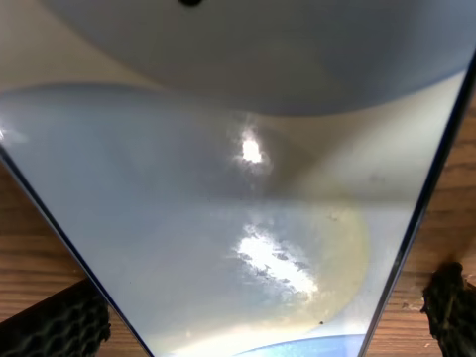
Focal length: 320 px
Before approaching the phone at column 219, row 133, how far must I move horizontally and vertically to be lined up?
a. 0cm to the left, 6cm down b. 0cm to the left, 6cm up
b.
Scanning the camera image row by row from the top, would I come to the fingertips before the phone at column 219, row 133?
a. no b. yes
a.
